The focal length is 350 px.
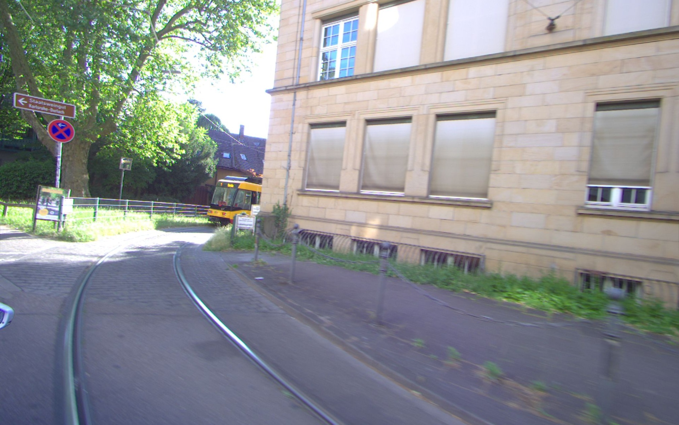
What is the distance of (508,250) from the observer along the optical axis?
9.46 m

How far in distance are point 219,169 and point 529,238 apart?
1244 inches

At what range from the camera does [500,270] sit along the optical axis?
7922 mm

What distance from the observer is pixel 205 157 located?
1142 inches

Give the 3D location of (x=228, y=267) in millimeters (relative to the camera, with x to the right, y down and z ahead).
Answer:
(-2452, 961, 7636)

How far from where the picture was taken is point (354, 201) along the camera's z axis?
12.3m

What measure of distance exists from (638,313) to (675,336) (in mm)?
623

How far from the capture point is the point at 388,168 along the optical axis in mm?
11894

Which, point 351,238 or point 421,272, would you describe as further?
point 351,238

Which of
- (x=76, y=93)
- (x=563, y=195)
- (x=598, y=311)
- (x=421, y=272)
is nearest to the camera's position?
(x=598, y=311)

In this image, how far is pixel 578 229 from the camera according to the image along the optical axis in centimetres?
870

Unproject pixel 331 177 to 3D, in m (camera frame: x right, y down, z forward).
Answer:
(-0.36, -1.62, 13.25)

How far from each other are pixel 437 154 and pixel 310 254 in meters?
5.01

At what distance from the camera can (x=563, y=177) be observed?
29.2 ft

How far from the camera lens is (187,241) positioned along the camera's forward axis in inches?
493

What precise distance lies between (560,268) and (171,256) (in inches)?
385

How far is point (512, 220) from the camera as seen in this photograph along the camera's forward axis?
951 centimetres

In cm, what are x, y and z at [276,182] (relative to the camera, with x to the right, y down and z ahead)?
(-267, -157, 1444)

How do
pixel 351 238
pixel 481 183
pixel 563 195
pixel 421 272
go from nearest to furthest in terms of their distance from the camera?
1. pixel 421 272
2. pixel 563 195
3. pixel 481 183
4. pixel 351 238

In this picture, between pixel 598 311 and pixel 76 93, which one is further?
pixel 76 93

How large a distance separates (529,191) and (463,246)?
7.41ft

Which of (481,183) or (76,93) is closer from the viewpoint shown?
(481,183)

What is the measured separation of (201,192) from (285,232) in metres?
21.5
